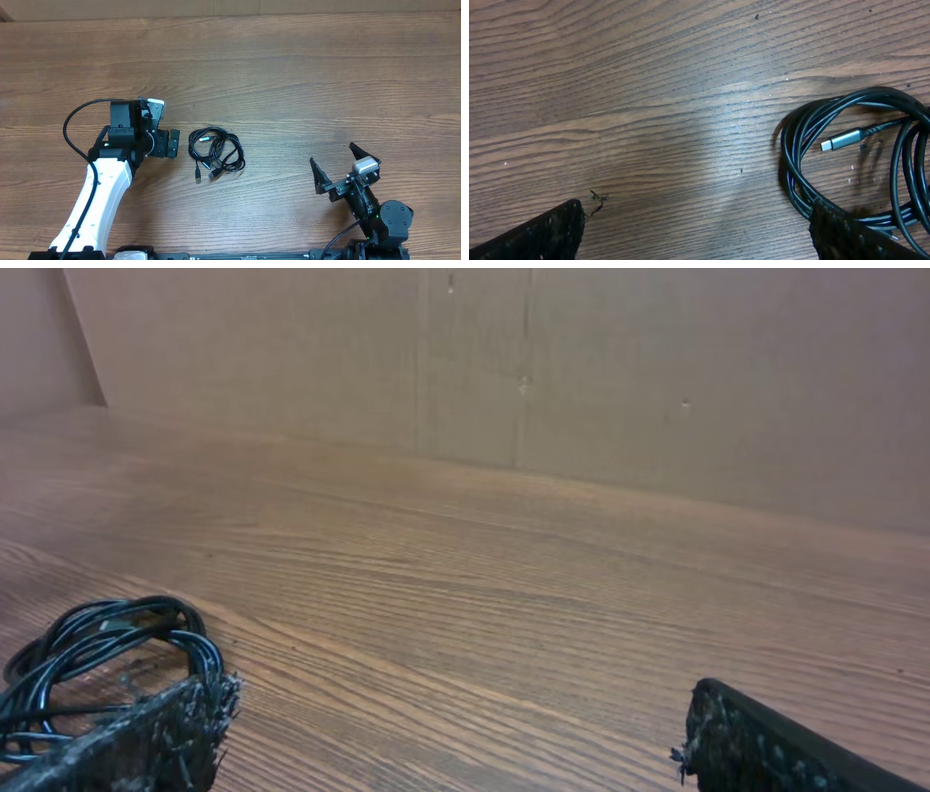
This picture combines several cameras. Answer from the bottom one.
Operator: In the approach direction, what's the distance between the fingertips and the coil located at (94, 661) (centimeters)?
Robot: 15.9
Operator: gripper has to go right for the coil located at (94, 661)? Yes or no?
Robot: No.
